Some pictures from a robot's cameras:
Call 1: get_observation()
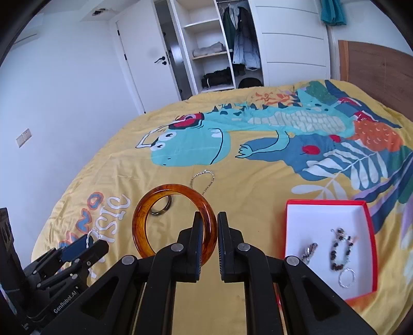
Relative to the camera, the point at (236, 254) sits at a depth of 3.0 in.
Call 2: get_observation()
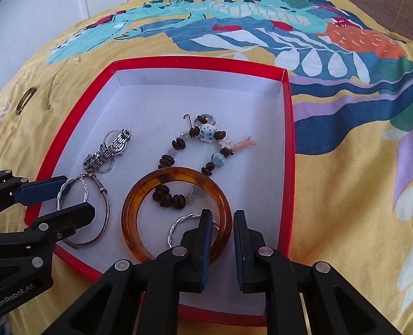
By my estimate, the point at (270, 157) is 5.7 in from the camera.
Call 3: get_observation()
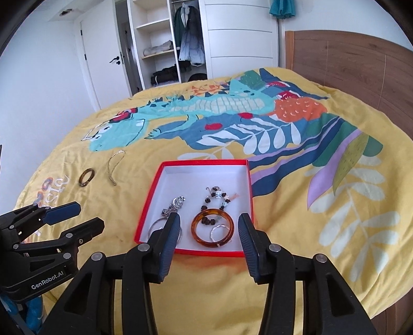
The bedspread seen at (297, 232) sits 9.1 in from the camera.
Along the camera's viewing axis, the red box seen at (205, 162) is 14.5 in out.
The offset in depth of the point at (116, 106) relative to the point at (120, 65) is -13.8 in.
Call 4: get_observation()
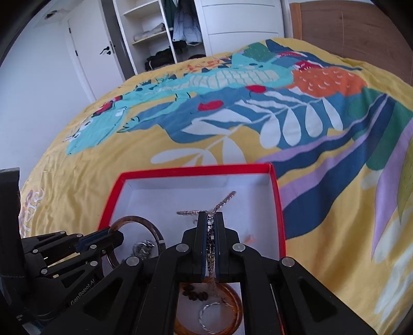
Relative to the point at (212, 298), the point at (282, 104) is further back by 6.9 in.
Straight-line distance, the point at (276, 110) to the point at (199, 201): 9.3 in.
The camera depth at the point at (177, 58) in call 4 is 46.0 in.
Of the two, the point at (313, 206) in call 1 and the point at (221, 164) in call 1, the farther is the point at (221, 164) in call 1.
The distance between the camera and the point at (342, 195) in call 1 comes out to 11.2 in.
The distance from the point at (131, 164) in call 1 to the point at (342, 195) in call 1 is 28.0 in.
